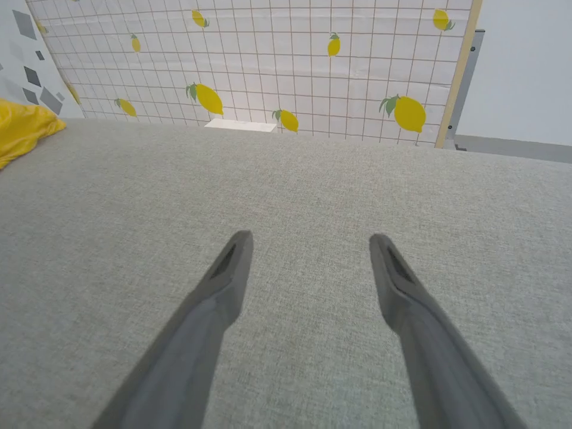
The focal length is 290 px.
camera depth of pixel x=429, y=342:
6.6 cm
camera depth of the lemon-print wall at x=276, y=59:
75.4 cm
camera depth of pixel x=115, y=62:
91.6 cm
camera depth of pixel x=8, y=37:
98.4 cm
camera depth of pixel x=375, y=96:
73.0 cm
